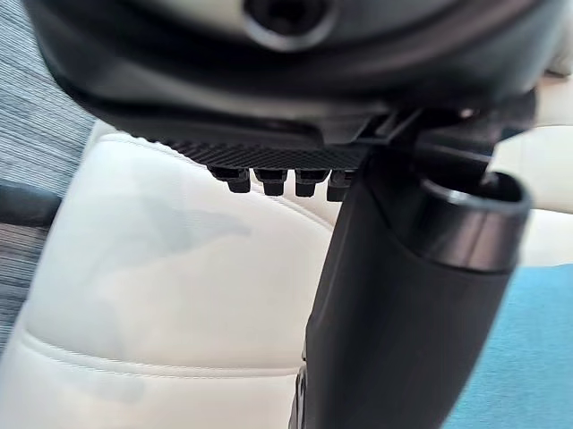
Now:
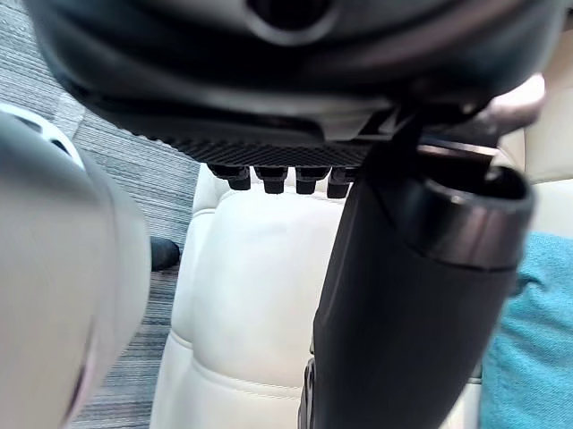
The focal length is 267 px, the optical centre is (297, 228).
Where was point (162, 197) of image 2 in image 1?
[53, 144]
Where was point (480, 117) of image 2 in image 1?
moved
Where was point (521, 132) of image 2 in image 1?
hidden
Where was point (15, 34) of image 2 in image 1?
out of view
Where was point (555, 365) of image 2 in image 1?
hidden
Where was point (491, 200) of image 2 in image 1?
on the gripper
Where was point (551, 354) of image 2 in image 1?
hidden
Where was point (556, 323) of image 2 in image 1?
hidden
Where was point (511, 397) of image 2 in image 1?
hidden
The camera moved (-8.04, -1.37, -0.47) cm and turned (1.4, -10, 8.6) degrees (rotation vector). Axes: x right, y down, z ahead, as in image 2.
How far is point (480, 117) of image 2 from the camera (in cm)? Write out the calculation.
Same point in image 1: it moved, so can't triangulate
Estimated depth: about 4.8 cm
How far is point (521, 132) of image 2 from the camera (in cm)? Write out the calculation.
Same point in image 1: hidden, so can't triangulate
Estimated depth: about 43.3 cm
